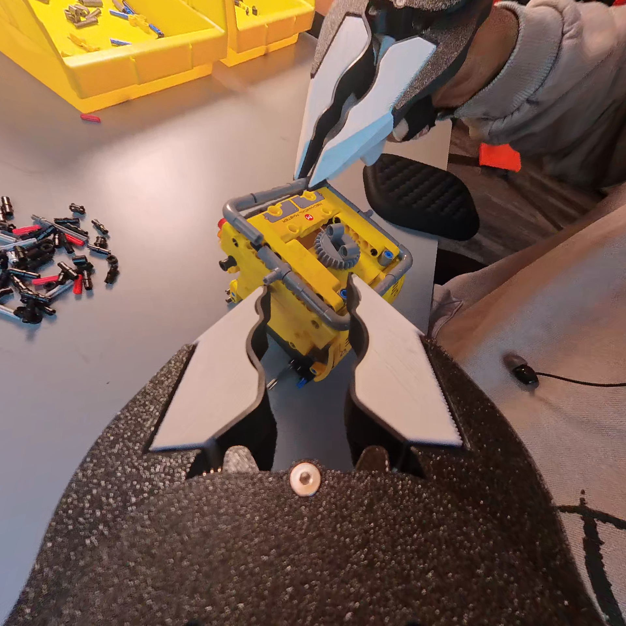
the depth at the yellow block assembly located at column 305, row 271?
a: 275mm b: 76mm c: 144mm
c
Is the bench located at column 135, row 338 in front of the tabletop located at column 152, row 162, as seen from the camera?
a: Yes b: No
a
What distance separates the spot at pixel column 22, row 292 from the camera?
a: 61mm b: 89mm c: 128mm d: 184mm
d
